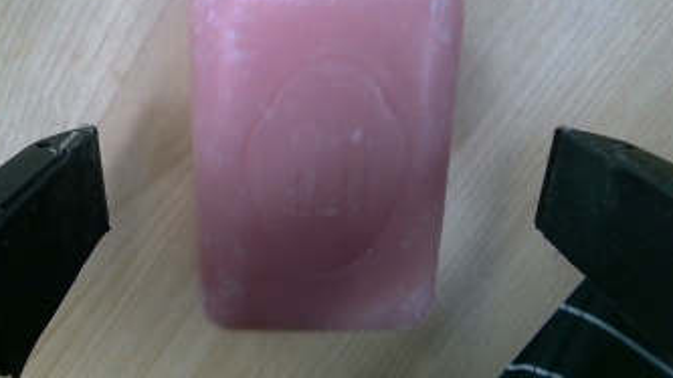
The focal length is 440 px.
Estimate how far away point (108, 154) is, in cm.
11.3
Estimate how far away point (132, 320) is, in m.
0.125
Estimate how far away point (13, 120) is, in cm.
11.0
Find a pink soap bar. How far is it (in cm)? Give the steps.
Pixel: (326, 41)
Edge pixels: (195, 146), (449, 146)
Size in the image = 449 − 195 = 254 px
Physical size ≈ 5.0 cm
Depth = focal length × physical size / size in the image = 440 × 5.0 / 254 = 8.7 cm
